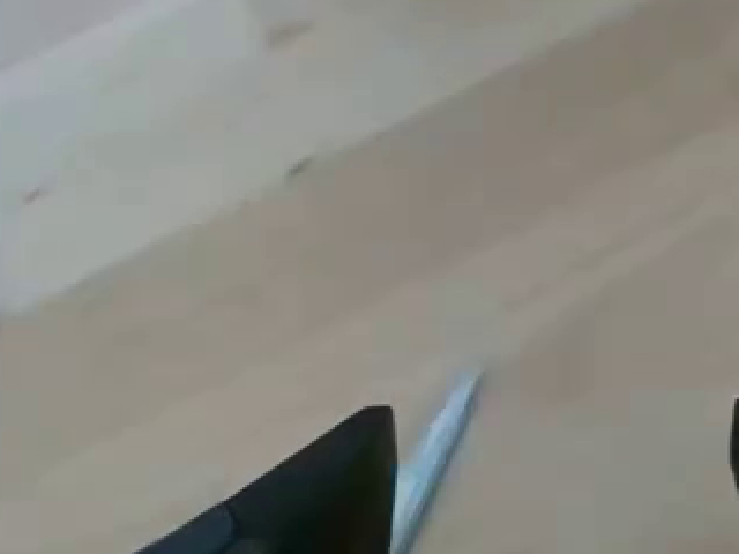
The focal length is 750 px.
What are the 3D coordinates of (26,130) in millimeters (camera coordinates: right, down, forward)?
(-113, -49, 271)

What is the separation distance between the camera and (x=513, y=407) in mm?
178

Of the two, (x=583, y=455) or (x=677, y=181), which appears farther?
(x=677, y=181)

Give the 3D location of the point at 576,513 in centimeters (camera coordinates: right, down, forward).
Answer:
(4.7, 5.4, 16.2)

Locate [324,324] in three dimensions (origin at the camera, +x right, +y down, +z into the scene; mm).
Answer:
(-11, 13, 204)

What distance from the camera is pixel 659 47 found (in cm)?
20.7

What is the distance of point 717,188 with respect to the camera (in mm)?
183

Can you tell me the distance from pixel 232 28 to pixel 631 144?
0.464ft

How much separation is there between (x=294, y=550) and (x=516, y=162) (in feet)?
0.511

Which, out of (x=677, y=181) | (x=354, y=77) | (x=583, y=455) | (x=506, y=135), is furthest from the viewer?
(x=354, y=77)

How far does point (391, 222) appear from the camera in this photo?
0.691 ft

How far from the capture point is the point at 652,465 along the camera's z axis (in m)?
0.161

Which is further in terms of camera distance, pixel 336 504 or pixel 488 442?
pixel 488 442

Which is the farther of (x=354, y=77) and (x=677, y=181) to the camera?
(x=354, y=77)

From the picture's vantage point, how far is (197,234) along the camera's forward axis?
0.755 feet

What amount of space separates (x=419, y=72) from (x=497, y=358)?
0.314 feet

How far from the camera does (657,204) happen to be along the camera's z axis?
18.7cm

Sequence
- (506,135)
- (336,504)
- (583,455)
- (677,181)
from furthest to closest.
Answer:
(506,135) → (677,181) → (583,455) → (336,504)

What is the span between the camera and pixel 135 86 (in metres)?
0.264

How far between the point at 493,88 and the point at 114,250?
0.123 meters

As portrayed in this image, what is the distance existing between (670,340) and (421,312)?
64 mm

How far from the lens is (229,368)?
0.681 ft
